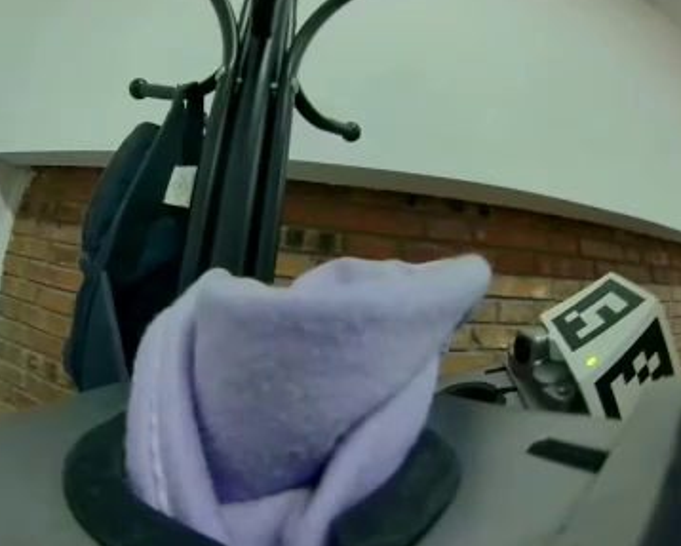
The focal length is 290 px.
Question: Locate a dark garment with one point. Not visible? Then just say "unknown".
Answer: (118, 255)

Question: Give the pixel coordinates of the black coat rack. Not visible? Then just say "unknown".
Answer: (272, 65)

